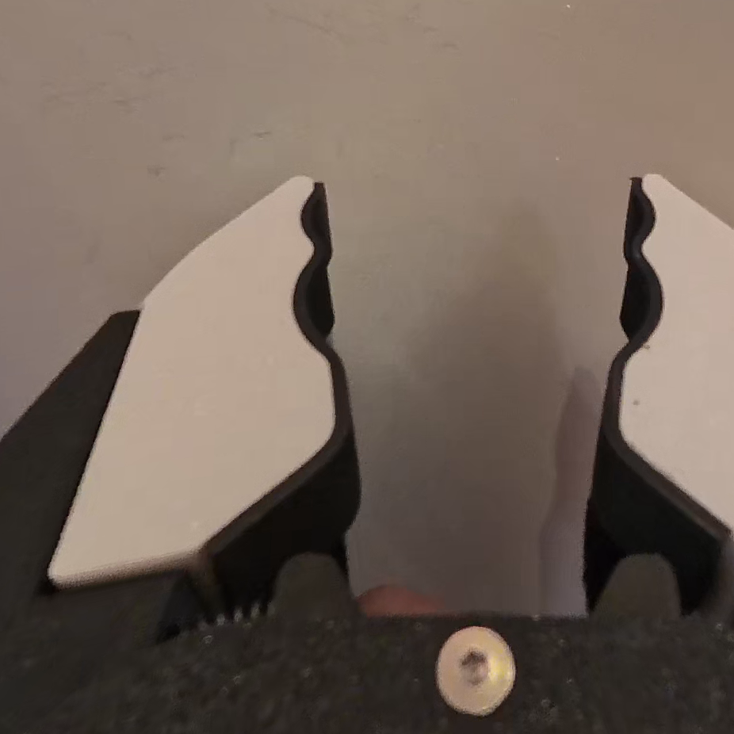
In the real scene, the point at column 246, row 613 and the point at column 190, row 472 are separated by 1.6 centimeters, point to point.
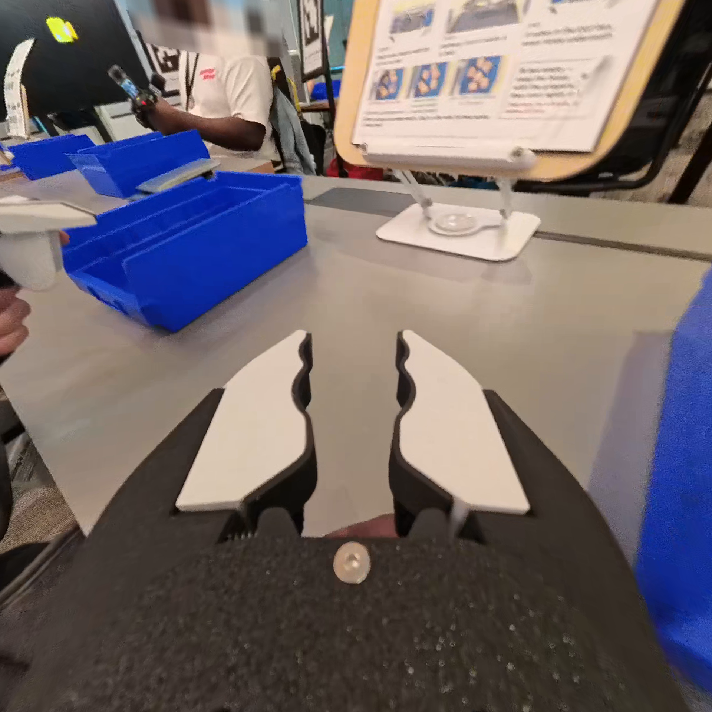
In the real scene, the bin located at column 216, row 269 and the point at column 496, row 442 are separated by 40.6 centimeters, point to point.
